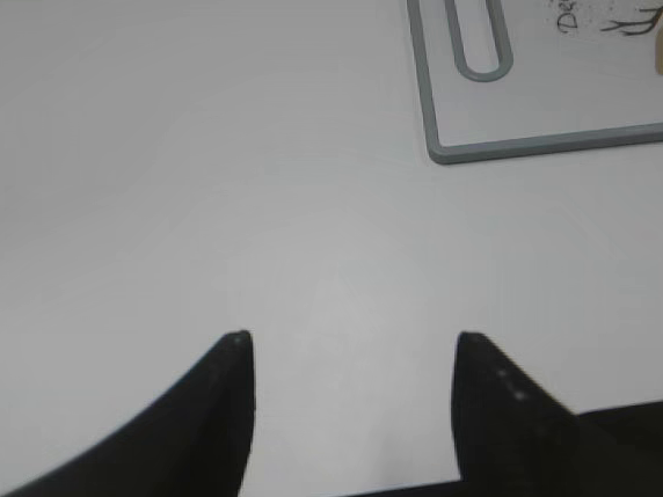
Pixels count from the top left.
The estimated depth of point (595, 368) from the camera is 33 centimeters.
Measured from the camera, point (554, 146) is 38 centimeters away.
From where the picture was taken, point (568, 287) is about 35 centimeters away.
